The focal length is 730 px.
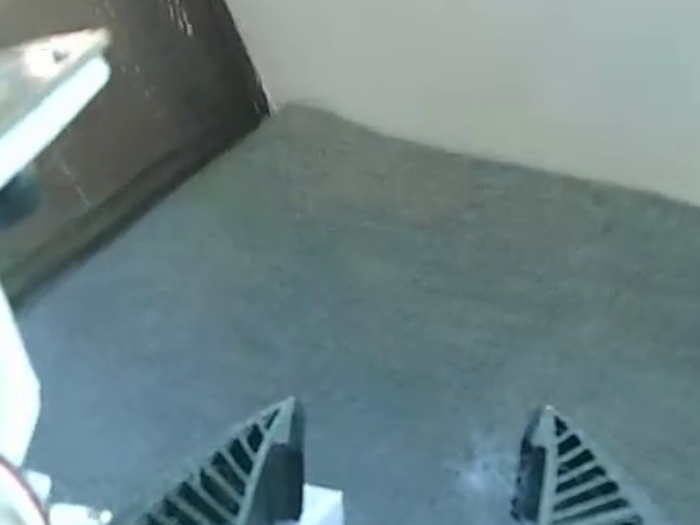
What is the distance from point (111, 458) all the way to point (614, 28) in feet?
1.22

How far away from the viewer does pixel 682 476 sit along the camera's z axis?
323 mm

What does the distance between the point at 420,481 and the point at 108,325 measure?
0.26 m

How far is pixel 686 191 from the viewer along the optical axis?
0.44 m

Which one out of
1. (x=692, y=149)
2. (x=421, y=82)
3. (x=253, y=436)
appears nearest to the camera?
(x=253, y=436)

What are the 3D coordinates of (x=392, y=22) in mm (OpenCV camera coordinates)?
(30, -169, 524)

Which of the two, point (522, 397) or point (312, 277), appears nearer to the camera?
point (522, 397)

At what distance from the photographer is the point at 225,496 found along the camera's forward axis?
103mm

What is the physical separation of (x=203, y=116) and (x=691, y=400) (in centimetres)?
47.2

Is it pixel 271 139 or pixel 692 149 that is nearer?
pixel 692 149

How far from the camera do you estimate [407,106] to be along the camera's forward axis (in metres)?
0.58

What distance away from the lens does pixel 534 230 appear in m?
0.46

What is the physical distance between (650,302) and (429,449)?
143mm

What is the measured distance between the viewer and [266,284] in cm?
49.5

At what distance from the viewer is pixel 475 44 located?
1.595ft

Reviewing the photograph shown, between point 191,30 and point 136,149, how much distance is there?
0.11 meters

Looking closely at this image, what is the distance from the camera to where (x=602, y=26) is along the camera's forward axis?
16.23 inches

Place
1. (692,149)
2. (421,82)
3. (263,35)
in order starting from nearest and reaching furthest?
(692,149), (421,82), (263,35)

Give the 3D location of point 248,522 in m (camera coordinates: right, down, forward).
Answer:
(-0.014, 0.036, 0.100)

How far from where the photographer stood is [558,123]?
0.48m

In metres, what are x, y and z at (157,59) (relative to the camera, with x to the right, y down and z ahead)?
(-0.159, -0.168, 0.618)

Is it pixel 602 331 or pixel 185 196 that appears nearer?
pixel 602 331

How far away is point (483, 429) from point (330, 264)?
6.62 inches
